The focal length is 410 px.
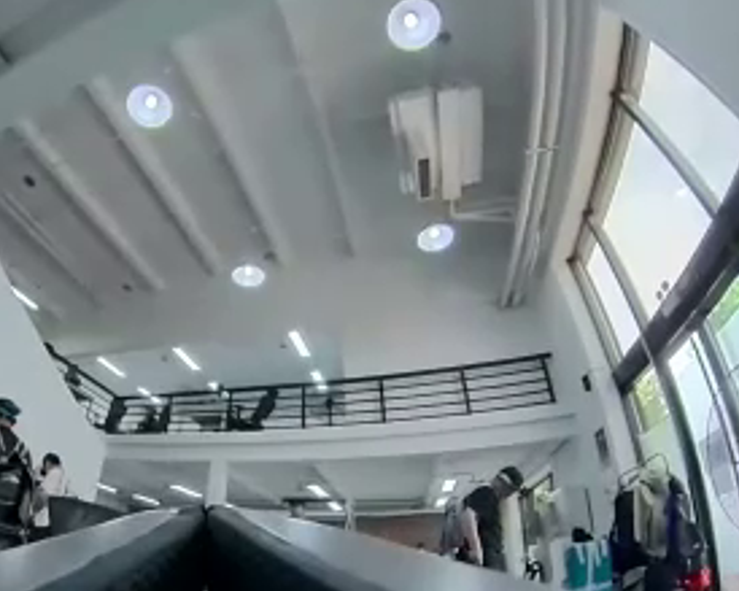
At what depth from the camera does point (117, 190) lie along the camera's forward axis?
5774 millimetres

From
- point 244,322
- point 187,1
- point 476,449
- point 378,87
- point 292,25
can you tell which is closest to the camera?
point 187,1

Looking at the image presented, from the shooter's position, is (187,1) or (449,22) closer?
(187,1)

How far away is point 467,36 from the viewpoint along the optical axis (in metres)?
4.637

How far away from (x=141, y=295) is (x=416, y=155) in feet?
20.817

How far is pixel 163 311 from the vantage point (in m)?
7.546

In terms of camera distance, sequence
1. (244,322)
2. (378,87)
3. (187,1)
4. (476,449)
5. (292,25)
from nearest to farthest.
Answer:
(187,1)
(292,25)
(378,87)
(476,449)
(244,322)

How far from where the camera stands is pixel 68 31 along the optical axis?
1.088 m

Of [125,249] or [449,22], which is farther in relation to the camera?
[125,249]

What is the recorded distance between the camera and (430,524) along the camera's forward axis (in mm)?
7948

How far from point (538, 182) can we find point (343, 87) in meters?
2.680

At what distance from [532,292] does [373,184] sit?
312.3 centimetres

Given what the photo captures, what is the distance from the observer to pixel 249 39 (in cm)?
444.3

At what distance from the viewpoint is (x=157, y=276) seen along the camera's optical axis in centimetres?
766.0

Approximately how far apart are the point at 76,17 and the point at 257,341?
251.14 inches

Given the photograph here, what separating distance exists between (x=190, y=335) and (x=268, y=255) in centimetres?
219.6

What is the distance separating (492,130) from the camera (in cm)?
575.2

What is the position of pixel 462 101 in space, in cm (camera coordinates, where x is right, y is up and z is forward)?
(115.7, 219.7, 472.1)

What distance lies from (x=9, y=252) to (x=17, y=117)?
22.121 feet

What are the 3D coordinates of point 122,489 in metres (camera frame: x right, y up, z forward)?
(-4.866, -4.157, 6.856)

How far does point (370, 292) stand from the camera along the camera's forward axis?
7475 millimetres

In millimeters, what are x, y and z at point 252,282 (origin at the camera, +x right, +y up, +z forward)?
(-1813, 225, 6272)

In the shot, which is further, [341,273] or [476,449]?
[341,273]
